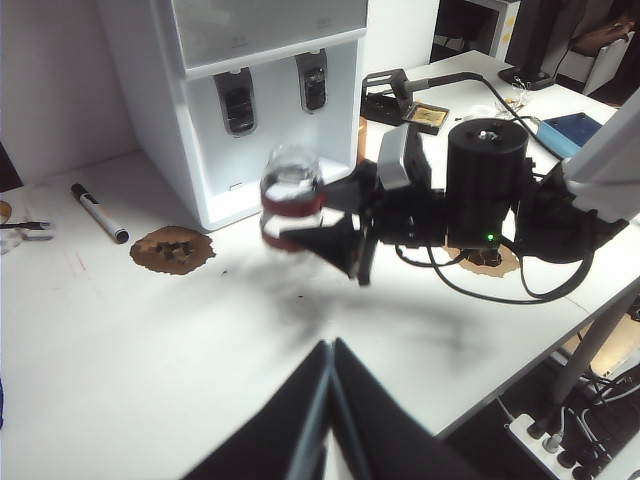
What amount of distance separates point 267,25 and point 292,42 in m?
0.035

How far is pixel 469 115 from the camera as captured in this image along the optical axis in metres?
0.825

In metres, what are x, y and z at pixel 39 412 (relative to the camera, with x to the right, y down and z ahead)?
(-0.273, 0.161, 0.428)

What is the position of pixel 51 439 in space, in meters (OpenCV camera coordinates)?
(-0.251, 0.179, 0.410)

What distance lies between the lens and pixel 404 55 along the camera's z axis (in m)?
0.956

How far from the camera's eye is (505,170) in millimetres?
339

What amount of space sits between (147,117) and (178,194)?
0.108 m

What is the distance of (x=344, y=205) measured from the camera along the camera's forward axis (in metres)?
0.461

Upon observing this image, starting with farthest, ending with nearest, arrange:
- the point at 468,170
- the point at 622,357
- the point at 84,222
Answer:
1. the point at 622,357
2. the point at 84,222
3. the point at 468,170

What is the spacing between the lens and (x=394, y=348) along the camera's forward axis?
47.1cm

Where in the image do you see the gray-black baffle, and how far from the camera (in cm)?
(313, 84), 54.6 cm

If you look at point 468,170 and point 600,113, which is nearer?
point 468,170

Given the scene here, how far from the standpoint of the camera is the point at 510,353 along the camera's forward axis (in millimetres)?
466

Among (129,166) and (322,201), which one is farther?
(129,166)

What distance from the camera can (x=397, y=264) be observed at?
21.83 inches

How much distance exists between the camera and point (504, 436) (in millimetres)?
1140

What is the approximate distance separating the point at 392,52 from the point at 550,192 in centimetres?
67.8

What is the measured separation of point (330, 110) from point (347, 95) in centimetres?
3.7
